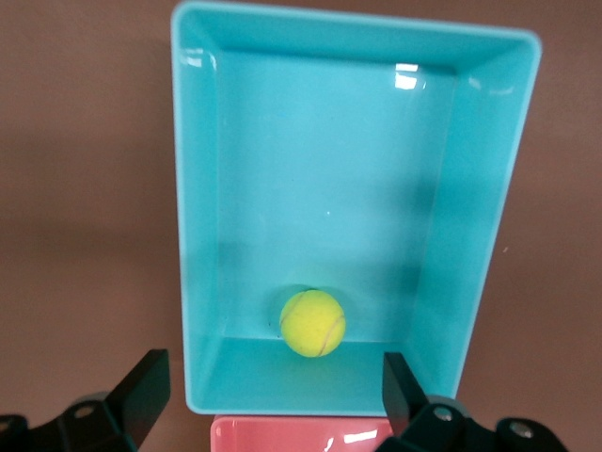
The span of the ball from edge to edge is 6.4cm.
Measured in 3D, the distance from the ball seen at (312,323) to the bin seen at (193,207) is 15.3cm.
